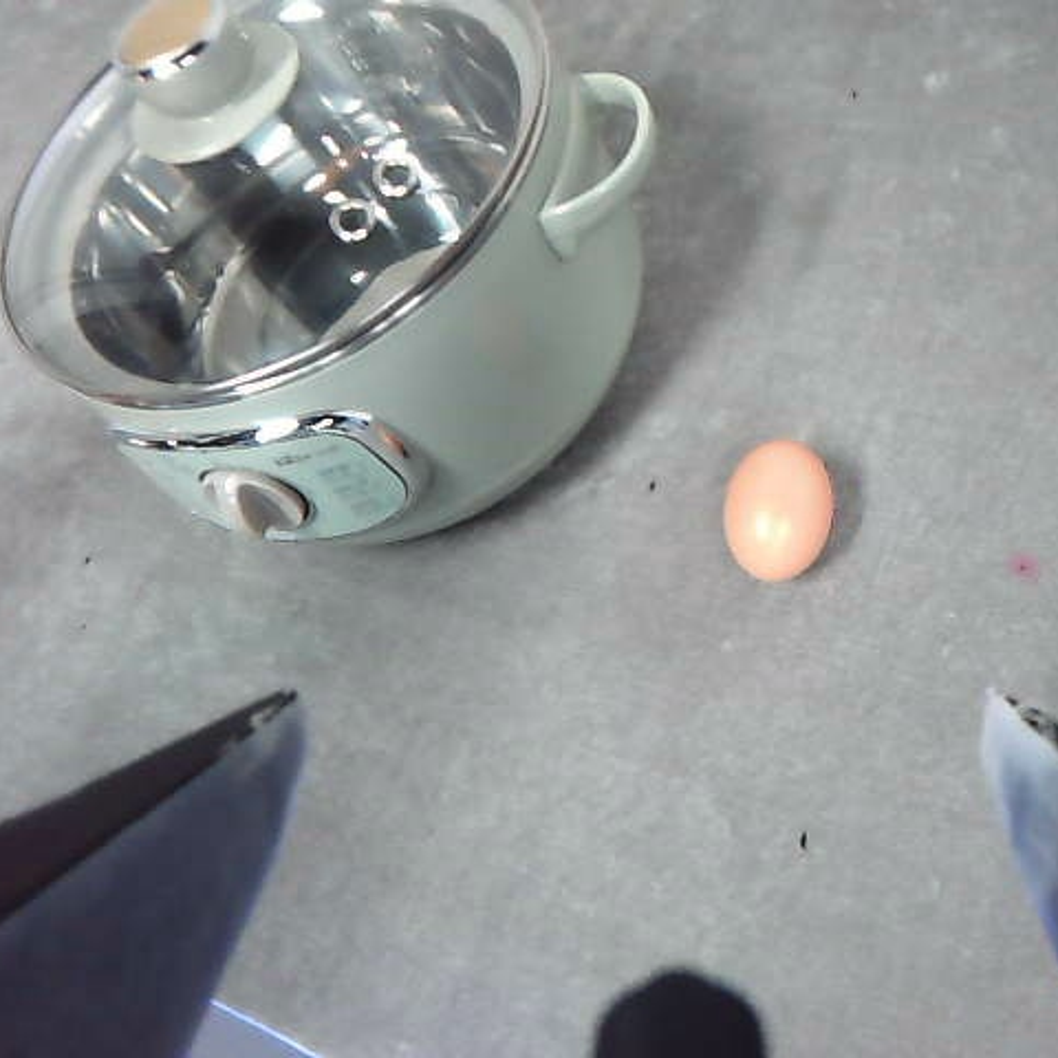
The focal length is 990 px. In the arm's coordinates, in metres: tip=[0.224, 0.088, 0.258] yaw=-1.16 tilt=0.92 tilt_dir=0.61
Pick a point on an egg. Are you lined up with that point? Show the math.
Egg: pixel (781, 510)
Spot straight below the gripper: (838, 950)
Gap right in the image ≈ -0.005 m
Gap up in the image ≈ 0.149 m
Image right, in the arm's axes = (cos(yaw), sin(yaw)) = (cos(-1.16), sin(-1.16)) = (0.399, -0.917)
Image up, in the arm's axes = (-sin(yaw), cos(yaw)) = (0.917, 0.399)
Move = gap right × image right + gap up × image up = -0.005 × (0.399, -0.917) + 0.149 × (0.917, 0.399) = (0.135, 0.064) m
Goal = tip + move = (0.224, 0.088) + (0.135, 0.064) = (0.359, 0.152) m
Distance to move = √(0.135² + 0.064²) = 0.149 m
Lined up (within 0.02 m)? 0.149 ≥ 0.02, so no
